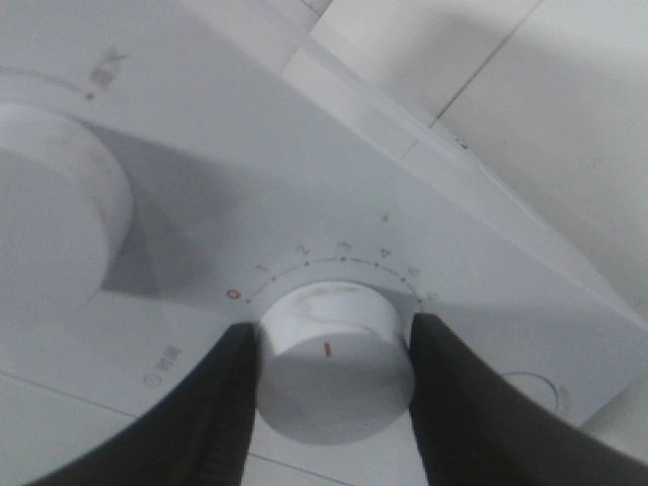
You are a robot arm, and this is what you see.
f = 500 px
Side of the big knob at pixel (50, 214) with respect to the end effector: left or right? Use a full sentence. Horizontally, the big knob at pixel (50, 214) is offset from the gripper to the left.
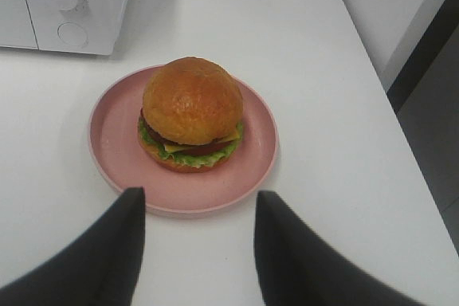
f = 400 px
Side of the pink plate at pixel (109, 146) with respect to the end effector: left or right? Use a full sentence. Horizontally, the pink plate at pixel (109, 146) is offset from the gripper to the left.
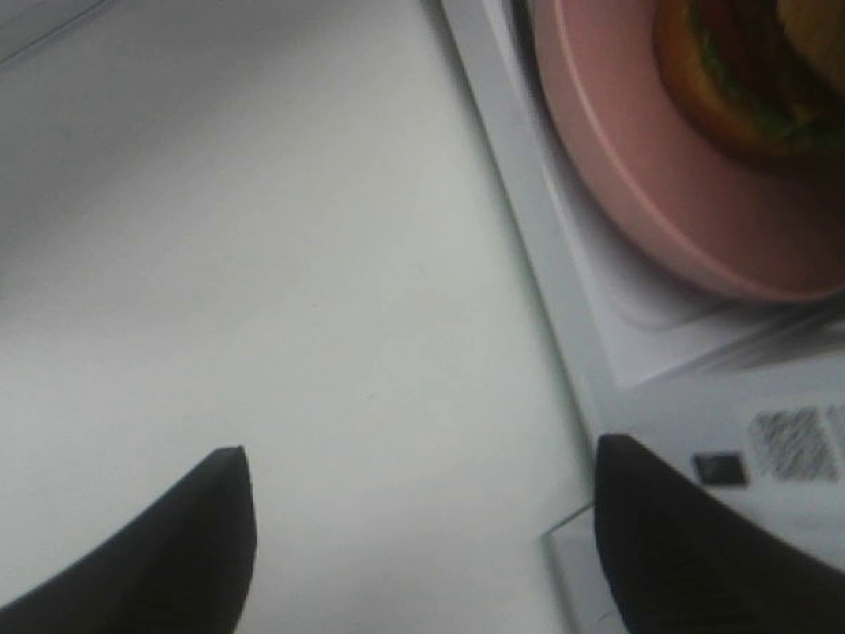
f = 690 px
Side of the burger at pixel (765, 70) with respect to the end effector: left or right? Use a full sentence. Horizontally, the burger at pixel (765, 70) is offset from the gripper to the right.
